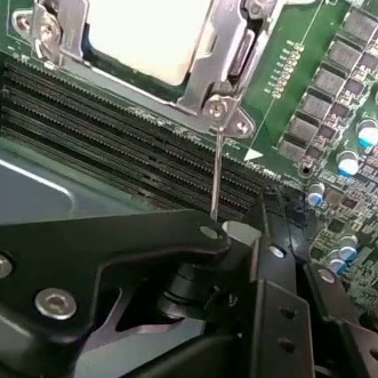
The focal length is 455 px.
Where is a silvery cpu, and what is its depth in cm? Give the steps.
Position in the image: (147, 22)
Endpoints: (89, 31), (200, 31)
Apparent span = 200 - 89 = 111 px
True span ~ 4.2 cm
Depth = focal length * true span / apparent span = 455 * 4.2 / 111 = 17.2 cm
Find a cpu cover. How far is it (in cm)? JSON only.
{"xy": [238, 46], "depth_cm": 16.2}
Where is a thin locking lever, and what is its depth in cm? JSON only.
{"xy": [217, 161], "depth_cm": 19.1}
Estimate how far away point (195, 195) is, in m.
0.210
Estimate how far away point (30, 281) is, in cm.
7.2
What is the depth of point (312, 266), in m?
0.129
